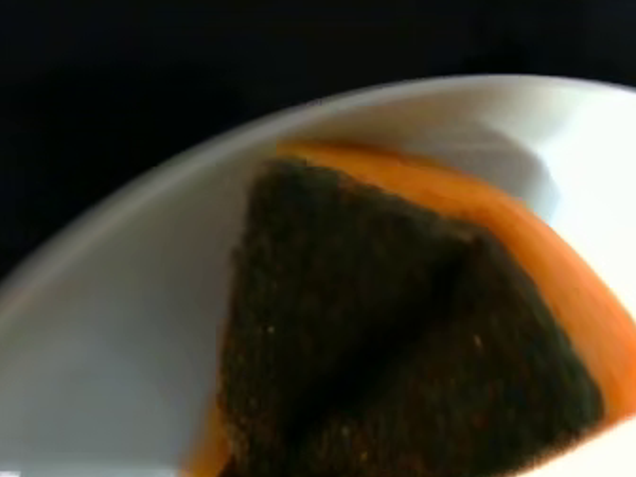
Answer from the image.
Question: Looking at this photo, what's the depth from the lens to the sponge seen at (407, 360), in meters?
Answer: 0.091m

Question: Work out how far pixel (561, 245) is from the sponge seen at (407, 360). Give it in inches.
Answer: 1.6in

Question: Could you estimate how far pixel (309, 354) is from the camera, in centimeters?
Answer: 8.6cm

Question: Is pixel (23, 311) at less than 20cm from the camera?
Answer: yep

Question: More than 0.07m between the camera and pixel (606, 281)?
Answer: yep

